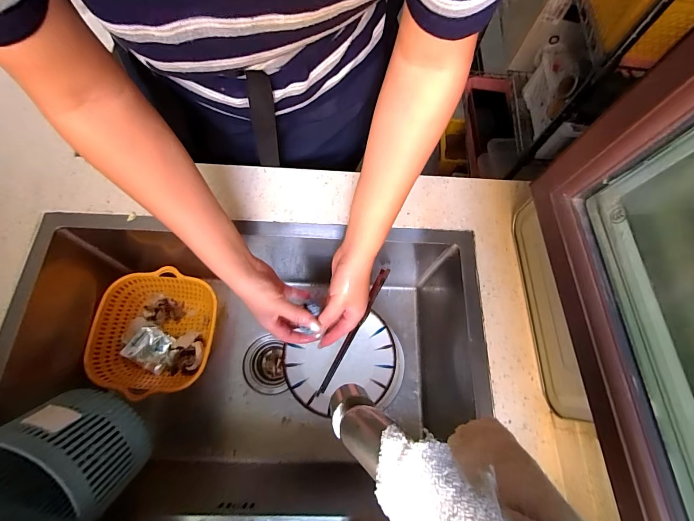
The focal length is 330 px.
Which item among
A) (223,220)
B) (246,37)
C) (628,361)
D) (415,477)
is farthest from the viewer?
(223,220)

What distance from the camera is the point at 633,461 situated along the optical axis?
0.742 ft

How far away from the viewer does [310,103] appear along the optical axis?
461 millimetres

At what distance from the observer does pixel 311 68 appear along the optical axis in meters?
0.41

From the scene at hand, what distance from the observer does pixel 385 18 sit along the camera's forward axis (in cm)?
43.8

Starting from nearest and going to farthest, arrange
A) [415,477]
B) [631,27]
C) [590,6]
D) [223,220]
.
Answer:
[415,477] < [223,220] < [631,27] < [590,6]

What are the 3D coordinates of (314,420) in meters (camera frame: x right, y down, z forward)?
(-0.058, 0.290, 0.598)

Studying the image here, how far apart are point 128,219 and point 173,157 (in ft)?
0.60

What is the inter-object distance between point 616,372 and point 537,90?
0.75m

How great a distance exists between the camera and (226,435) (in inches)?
23.22

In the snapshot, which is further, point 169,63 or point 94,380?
point 94,380

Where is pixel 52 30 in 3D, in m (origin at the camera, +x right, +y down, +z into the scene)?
(-0.221, -0.173, 0.247)

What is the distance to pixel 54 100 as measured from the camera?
0.29 metres

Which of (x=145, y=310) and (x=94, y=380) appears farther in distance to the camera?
(x=145, y=310)

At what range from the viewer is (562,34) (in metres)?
0.71

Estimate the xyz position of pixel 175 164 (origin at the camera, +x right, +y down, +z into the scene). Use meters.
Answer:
(-0.194, -0.109, 0.372)

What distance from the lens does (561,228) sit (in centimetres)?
28.6

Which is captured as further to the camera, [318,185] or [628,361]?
[318,185]

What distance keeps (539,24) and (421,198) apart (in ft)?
1.75

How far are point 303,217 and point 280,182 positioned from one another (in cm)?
7.1

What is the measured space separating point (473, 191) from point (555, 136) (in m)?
0.30

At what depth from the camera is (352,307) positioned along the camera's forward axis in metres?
0.46

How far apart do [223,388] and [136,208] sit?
1.168ft
